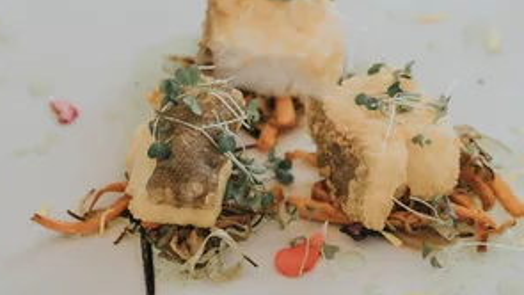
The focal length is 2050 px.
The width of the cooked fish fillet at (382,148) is five centimetres.
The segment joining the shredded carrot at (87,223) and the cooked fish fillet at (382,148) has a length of eleven centimetres.
